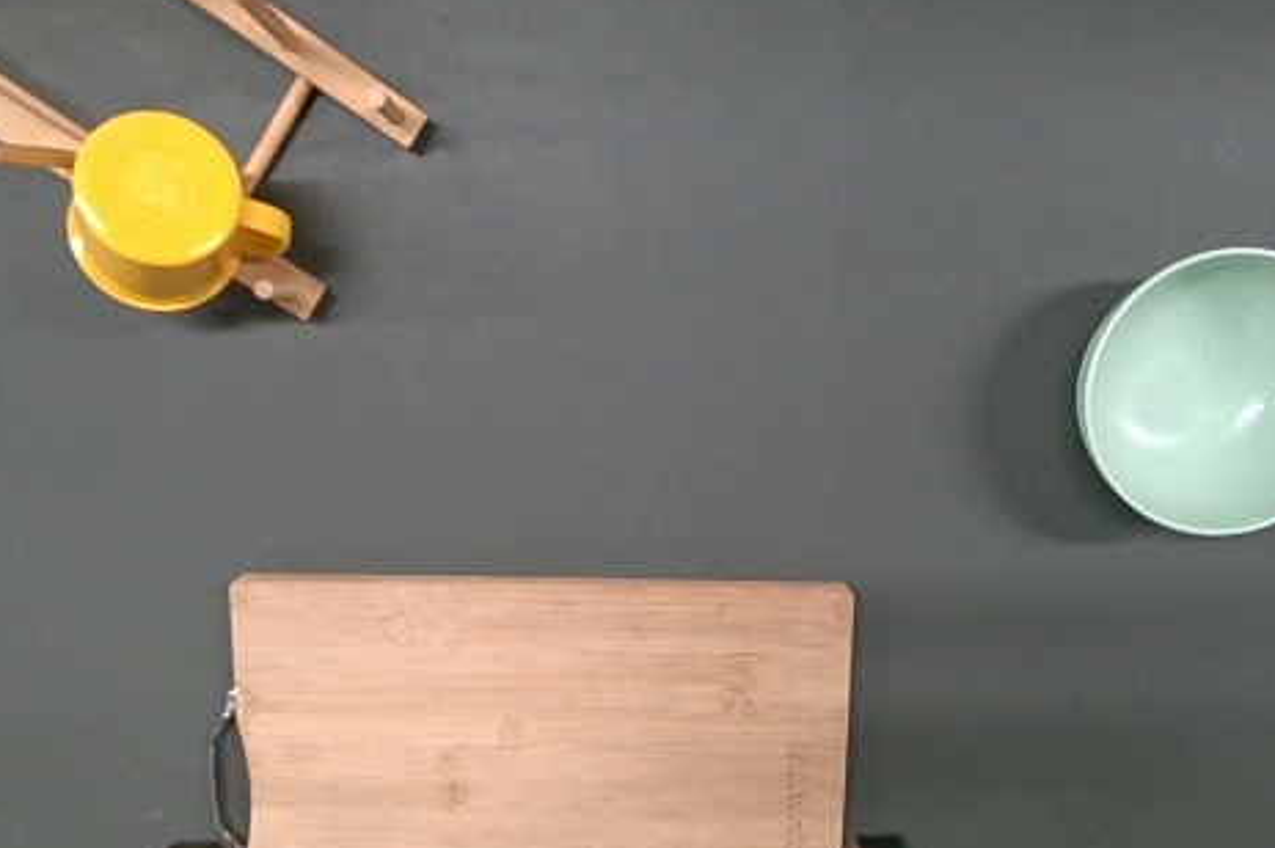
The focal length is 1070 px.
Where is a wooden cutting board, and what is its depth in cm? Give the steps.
Position in the image: (527, 783)
Opposite edges: (251, 781), (842, 792)
Span in pixels = sqrt((842 - 251)**2 + (792 - 781)**2) = 591 px
Actual span ~ 32.3 cm
Depth = focal length * actual span / span in pixels = 1070 * 32.3 / 591 = 58.5 cm
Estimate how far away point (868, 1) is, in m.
0.52
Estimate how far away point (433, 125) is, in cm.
53.7
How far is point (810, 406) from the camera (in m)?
0.56
